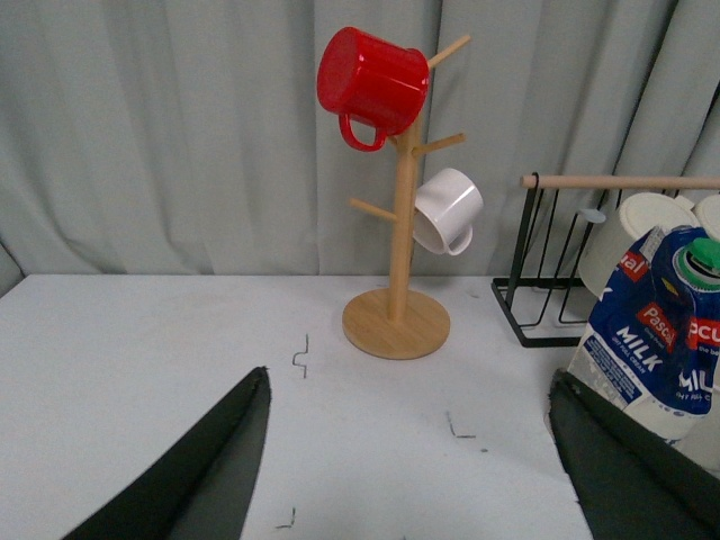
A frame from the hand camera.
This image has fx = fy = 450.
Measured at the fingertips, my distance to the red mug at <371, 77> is 12 inches.
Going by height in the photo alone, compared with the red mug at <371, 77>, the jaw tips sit lower.
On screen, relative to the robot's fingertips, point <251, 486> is lower.
